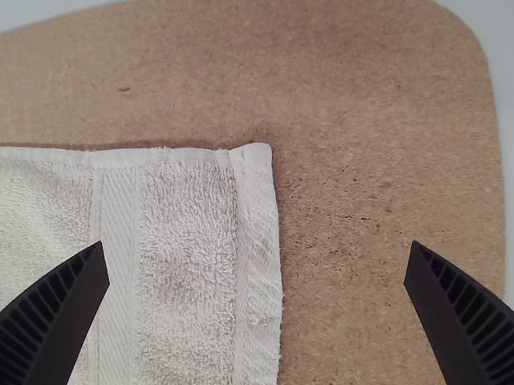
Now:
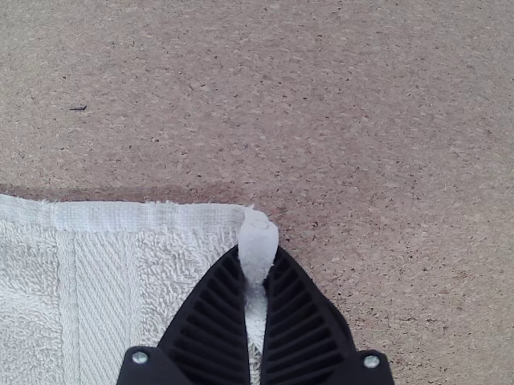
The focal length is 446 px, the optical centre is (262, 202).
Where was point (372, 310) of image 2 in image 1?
[316, 208]
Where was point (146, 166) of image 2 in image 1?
[166, 120]
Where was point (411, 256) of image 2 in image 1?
[343, 170]
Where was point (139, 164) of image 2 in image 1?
[161, 119]
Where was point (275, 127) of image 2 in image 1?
[246, 92]
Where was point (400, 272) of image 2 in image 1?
[335, 181]
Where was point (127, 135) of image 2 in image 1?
[154, 103]
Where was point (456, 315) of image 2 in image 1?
[386, 216]
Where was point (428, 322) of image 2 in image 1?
[363, 220]
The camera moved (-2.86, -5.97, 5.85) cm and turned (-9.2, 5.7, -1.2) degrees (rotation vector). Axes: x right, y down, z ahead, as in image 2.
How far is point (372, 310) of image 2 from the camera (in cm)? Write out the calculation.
In image 1: (316, 208)
Lens distortion: too large to triangulate
Depth by eye ≈ 12.7 cm
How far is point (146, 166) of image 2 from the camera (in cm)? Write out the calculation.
In image 1: (166, 120)
Lens distortion: small
With the camera's turn undone = (166, 120) rotated by (9.2, -5.7, 1.2) degrees = (115, 37)
Disparity in y = 37 - 166 = -129 px
Pixels from centre = 37 - 202 = -165 px
Depth = (focal length * move down - pixels from centre * move ahead) / disparity = (446 * (-5.97) - (-165) * 5.85) / (-129) = (-2662.62 - (-965.25)) / (-129) = -1697.37 / (-129) = 13.2 cm
